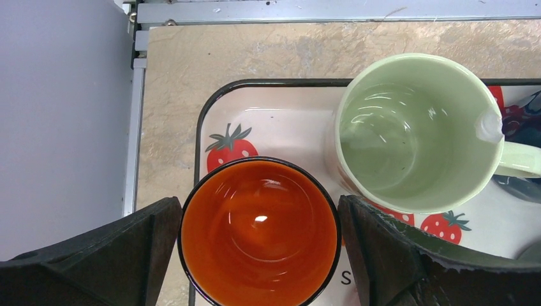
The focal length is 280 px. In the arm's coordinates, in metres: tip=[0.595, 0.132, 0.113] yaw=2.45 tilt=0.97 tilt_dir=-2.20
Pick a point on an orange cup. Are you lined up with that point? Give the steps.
Orange cup: at (259, 237)
Spot straight below the gripper: (266, 200)
Offset right in the image ≈ -0.004 m
Offset up in the image ≈ -0.024 m
Image right, in the arm's axes = (cos(yaw), sin(yaw)) = (cos(2.45), sin(2.45)) = (-0.770, 0.638)
Image up, in the arm's axes = (-sin(yaw), cos(yaw)) = (-0.638, -0.770)
Move = offset right × image right + offset up × image up = -0.004 × (-0.770, 0.638) + (-0.024) × (-0.638, -0.770) = (0.018, 0.016) m
Goal = tip + move = (0.595, 0.132) + (0.018, 0.016) = (0.613, 0.148) m
Length of the move = √(0.018² + 0.016²) = 0.024 m
Lined up (within 0.02 m)? 0.024 ≥ 0.02, so no
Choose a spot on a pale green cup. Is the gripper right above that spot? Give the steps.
Pale green cup: at (418, 150)
Spot straight below the gripper: (266, 200)
Offset right in the image ≈ 0.116 m
Offset up in the image ≈ 0.040 m
Image right, in the arm's axes = (cos(yaw), sin(yaw)) = (cos(2.45), sin(2.45)) = (-0.770, 0.638)
Image up, in the arm's axes = (-sin(yaw), cos(yaw)) = (-0.638, -0.770)
Move = offset right × image right + offset up × image up = 0.116 × (-0.770, 0.638) + 0.040 × (-0.638, -0.770) = (-0.115, 0.043) m
Goal = tip + move = (0.595, 0.132) + (-0.115, 0.043) = (0.480, 0.175) m
Length of the move = √((-0.115)² + 0.043²) = 0.123 m
Lined up (within 0.02 m)? 0.123 ≥ 0.02, so no
